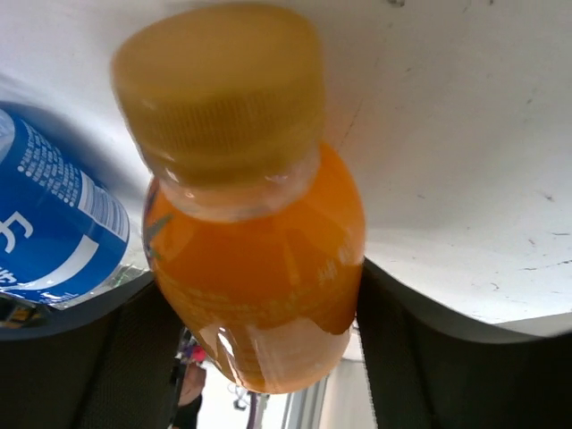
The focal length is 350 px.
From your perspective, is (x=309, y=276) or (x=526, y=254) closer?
(x=309, y=276)

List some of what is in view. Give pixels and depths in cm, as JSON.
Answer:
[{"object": "orange bottle", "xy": [263, 268], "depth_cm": 8.5}]

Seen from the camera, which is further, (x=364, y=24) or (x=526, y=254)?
(x=526, y=254)

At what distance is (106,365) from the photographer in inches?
2.97

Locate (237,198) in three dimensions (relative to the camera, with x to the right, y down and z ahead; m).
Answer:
(-0.011, -0.005, 0.080)

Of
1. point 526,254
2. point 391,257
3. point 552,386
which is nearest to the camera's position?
point 552,386

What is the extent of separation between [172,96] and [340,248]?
0.176 feet

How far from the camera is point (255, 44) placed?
0.07m

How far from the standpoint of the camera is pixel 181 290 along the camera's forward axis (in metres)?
0.09

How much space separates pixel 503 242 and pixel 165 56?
14.3cm

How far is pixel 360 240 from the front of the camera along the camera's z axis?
0.10 meters

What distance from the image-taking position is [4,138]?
119 mm

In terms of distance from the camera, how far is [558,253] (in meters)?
0.14

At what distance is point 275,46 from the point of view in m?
0.07

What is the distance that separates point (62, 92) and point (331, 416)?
0.62 metres

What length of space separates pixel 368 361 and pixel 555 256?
9.8 cm

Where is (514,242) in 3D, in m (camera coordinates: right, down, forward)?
(0.094, 0.009, 0.143)

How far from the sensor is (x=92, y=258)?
5.96 inches
